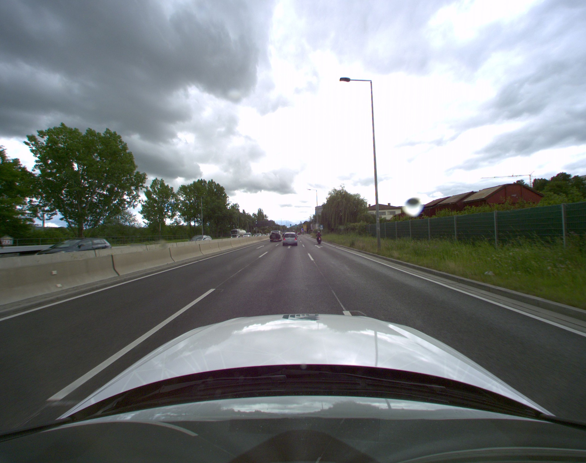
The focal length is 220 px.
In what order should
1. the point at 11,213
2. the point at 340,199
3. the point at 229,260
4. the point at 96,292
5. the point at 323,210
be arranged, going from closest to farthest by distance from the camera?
1. the point at 96,292
2. the point at 229,260
3. the point at 11,213
4. the point at 340,199
5. the point at 323,210

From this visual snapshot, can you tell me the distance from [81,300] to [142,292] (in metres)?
1.14

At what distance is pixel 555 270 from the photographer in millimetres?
5273

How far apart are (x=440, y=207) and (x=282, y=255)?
46.9 feet

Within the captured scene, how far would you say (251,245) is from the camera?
94.1ft

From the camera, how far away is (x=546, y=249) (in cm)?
662

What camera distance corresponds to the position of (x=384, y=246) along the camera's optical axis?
14077mm

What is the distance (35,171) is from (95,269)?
36908 mm

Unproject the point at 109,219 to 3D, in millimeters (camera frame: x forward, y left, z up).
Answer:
(36118, 29417, 1842)

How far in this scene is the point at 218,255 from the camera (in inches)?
605

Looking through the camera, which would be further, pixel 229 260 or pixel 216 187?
pixel 216 187

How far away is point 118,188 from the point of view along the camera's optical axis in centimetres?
3633

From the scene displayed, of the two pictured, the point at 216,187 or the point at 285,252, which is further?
the point at 216,187

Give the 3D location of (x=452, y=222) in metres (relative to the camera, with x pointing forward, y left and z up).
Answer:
(12.56, -9.23, 0.49)

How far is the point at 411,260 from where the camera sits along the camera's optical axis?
974 cm

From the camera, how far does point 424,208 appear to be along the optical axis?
66.8 feet

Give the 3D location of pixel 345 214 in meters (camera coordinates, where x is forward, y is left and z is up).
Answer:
(51.63, -12.39, 3.90)

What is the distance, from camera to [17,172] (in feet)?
78.4

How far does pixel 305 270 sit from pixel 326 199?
47.0m

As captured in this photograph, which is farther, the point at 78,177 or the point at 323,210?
the point at 323,210

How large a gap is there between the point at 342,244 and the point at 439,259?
15057 millimetres

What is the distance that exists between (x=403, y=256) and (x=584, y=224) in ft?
18.6

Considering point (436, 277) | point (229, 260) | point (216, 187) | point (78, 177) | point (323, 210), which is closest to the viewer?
point (436, 277)
